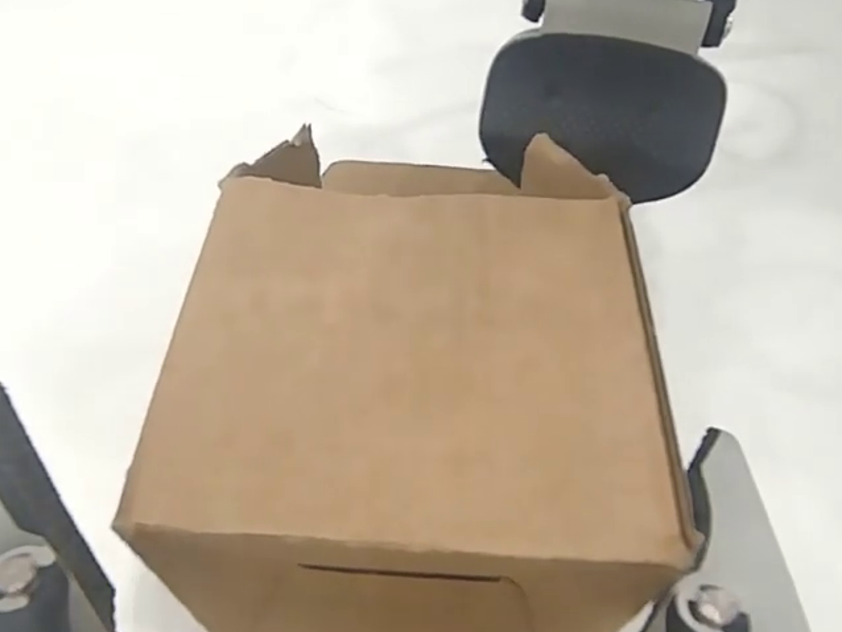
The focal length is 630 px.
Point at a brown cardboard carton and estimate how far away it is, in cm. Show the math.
Location: (408, 443)
Edge pixels: (157, 383), (668, 416)
Span in the image = √((668 − 157)² + (416 − 383)²) = 512 px
Physical span ≈ 7.9 cm
Distance from the camera = focal length × physical span ÷ span in the image = 630 × 7.9 ÷ 512 = 9.7 cm
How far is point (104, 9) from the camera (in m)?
0.354
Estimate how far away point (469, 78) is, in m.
0.301
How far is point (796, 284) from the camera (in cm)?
22.3
